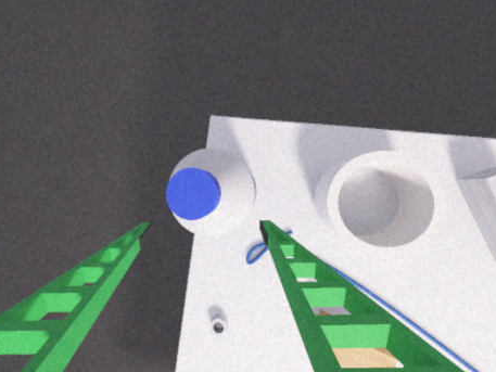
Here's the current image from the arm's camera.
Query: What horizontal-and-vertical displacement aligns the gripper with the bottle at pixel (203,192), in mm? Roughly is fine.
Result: In the plane perpendicular to the gripper's axis, the tool must move to align with the bottle at pixel (203,192) by 1 mm left and 18 mm up.
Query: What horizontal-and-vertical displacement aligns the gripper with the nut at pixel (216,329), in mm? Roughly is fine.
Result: In the plane perpendicular to the gripper's axis, the tool must move to align with the nut at pixel (216,329) by 3 mm right and 180 mm down.
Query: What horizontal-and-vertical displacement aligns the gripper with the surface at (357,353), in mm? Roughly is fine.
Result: In the plane perpendicular to the gripper's axis, the tool must move to align with the surface at (357,353) by 138 mm right and 156 mm down.
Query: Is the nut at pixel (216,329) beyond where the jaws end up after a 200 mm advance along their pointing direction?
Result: No.
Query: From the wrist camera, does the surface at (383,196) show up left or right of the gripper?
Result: In this image, the surface at (383,196) sits on the gripper's right.
